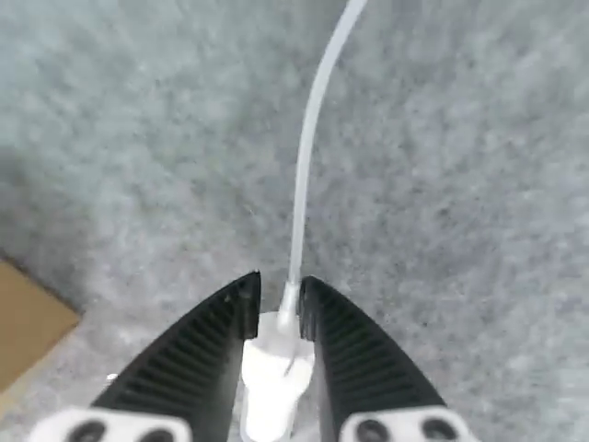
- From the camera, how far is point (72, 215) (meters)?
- 0.132 meters
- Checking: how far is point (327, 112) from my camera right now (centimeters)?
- 11.8 centimeters
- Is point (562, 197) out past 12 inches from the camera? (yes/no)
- No
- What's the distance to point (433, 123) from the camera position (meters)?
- 0.117 meters
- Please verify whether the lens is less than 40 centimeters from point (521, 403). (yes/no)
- Yes
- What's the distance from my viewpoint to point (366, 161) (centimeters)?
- 12.1 centimeters
